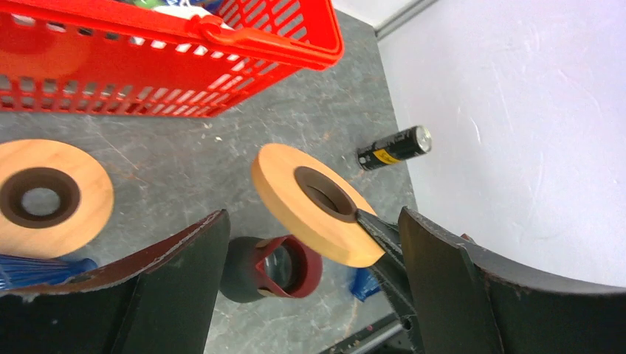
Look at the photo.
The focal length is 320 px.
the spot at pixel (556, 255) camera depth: 0.630 meters
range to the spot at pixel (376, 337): 0.589 meters
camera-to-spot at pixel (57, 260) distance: 0.299 meters
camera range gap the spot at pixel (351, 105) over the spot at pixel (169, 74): 0.419 meters
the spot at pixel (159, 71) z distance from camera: 0.290 meters
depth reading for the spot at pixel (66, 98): 0.308 meters
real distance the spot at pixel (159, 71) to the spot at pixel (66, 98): 0.104 meters
